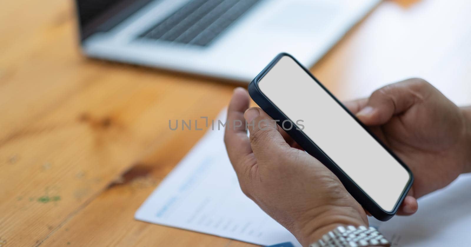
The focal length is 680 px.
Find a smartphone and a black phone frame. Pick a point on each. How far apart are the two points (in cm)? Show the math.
Smartphone: pixel (332, 135), depth ≈ 48.1 cm
Black phone frame: pixel (319, 151), depth ≈ 46.4 cm
Offset across the image ≈ 1.6 cm
Depth offset = 48.1 - 46.4 = 1.7 cm
Total distance = √(offset across the image² + depth offset²) = √(1.6² + 1.7²) = 2.3 cm
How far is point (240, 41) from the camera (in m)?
0.68
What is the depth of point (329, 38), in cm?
67.3
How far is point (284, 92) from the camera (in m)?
0.47
